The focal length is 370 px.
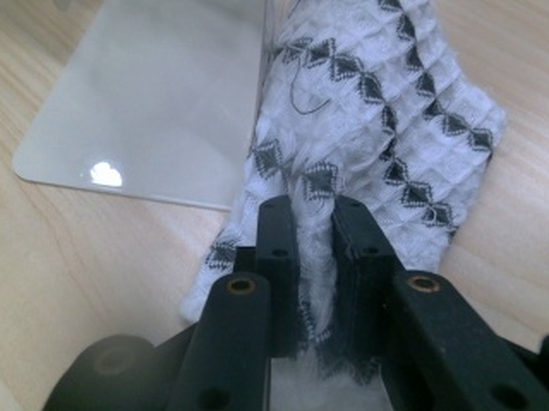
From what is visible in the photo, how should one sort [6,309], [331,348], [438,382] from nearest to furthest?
[438,382] → [331,348] → [6,309]

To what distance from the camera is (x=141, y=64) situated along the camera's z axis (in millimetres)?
160

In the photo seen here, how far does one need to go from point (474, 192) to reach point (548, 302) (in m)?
0.044

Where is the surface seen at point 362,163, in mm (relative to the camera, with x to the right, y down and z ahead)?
(23, -11, 97)

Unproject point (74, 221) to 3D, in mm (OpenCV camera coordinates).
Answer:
(-66, 5, 124)

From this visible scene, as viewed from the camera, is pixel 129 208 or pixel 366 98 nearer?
pixel 366 98

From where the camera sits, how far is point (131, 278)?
0.116 metres

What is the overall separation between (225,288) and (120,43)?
0.144m

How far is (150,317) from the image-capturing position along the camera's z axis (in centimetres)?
11.1

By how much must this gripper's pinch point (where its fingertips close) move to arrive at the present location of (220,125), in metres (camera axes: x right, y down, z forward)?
(-0.030, -0.038, 0.035)

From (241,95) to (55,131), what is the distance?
7.3 cm

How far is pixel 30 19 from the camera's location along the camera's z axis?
0.553ft

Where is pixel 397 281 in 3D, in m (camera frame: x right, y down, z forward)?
(0.023, 0.014, 0.069)

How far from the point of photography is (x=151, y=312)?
0.112m

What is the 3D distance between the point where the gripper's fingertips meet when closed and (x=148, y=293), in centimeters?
5.2

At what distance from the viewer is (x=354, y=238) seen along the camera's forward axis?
7.8 centimetres

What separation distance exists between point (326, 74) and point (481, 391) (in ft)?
0.262

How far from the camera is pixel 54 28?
167mm

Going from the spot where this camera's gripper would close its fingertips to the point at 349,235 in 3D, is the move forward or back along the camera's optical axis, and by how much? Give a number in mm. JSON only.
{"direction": "back", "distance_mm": 32}

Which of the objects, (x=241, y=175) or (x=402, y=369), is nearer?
(x=402, y=369)

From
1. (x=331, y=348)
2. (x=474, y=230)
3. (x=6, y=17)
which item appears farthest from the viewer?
(x=6, y=17)

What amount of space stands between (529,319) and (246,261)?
10.0 cm

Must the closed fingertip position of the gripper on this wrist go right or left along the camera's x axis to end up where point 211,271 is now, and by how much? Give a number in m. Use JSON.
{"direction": "left", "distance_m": 0.027}

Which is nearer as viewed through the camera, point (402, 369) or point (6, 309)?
point (402, 369)

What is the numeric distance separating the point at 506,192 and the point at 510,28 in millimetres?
107

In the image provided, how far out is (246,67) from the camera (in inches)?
6.43

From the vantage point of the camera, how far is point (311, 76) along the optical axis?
0.336 feet
